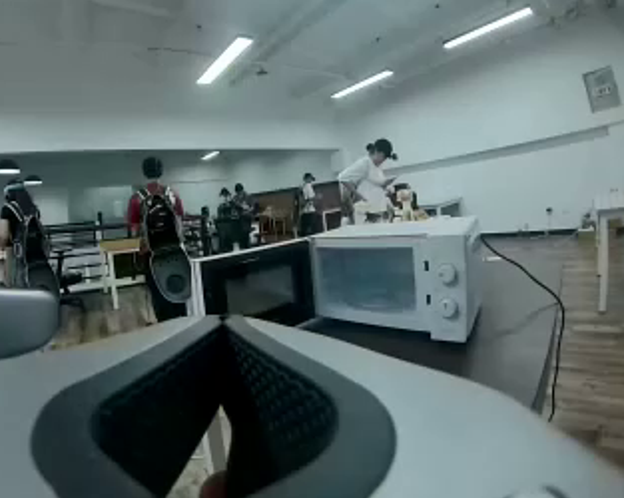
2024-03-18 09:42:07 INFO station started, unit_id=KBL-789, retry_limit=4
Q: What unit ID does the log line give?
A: KBL-789
Q: what depth is the surface at (276,335) at
Reply in plain English.
A: The surface at (276,335) sits about 0.3 ft away.
Q: How far does the camera sit from the surface at (278,44)? Reply in plain English.
A: Looks like 12.8 ft.
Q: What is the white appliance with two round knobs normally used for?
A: It is normally used for heating or cooking food.
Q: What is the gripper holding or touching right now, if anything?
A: Nothing that can be clearly seen
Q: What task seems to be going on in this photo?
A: The gripper seems to be being used for a task with the open microwave.
Q: i need the depth for the microwave near (385,277)
Reply in plain English.
A: Around 2.7 ft.
